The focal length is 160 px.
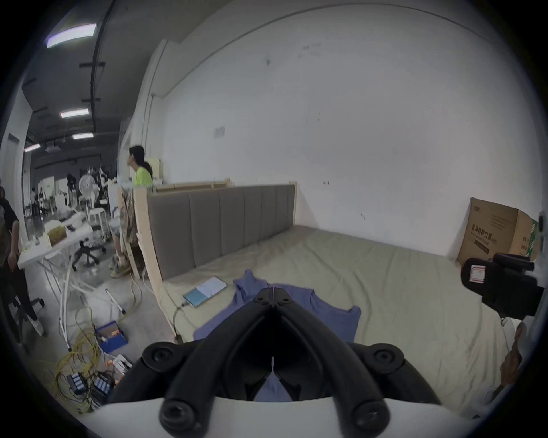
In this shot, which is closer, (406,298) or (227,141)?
(406,298)

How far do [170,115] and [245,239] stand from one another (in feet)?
12.18

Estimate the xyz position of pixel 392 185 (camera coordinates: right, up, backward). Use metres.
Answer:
(0.870, 0.254, -0.978)

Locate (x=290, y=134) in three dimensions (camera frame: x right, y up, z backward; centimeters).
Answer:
(14.4, 77.9, -134.5)

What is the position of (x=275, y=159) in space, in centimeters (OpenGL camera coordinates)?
(1.4, 57.5, -147.7)

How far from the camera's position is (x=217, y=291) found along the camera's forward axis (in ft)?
1.73

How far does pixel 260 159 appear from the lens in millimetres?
1575

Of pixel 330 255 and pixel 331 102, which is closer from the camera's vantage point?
pixel 330 255

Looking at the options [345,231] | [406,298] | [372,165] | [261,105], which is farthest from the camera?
[261,105]

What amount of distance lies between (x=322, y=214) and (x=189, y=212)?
1051 mm

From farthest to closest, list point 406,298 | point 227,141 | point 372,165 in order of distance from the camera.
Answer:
point 227,141, point 372,165, point 406,298

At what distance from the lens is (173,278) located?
55.9 cm

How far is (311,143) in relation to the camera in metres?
1.26

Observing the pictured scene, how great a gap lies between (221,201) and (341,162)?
3.145ft

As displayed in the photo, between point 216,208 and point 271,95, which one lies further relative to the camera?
point 271,95

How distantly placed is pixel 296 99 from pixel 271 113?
0.30 meters

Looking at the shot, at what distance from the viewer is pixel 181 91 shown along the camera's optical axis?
92.34 inches

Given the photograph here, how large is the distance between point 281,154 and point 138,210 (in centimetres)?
127.1

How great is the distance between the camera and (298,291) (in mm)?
562

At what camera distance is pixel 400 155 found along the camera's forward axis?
35.11 inches

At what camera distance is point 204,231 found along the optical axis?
68.2cm

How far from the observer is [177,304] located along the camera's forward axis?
1.423ft

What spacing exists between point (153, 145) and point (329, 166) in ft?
13.72
